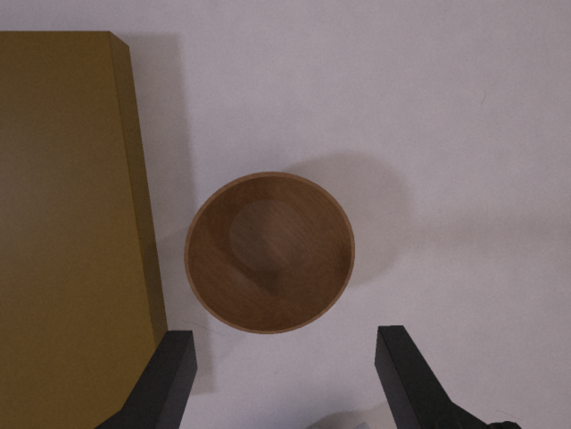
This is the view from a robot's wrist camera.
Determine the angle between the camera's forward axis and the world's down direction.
15°
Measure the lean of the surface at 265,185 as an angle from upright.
34°
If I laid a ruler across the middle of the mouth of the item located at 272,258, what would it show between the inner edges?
90 mm
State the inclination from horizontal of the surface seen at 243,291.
57°
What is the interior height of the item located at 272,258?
40 mm
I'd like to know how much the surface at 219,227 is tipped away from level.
49°
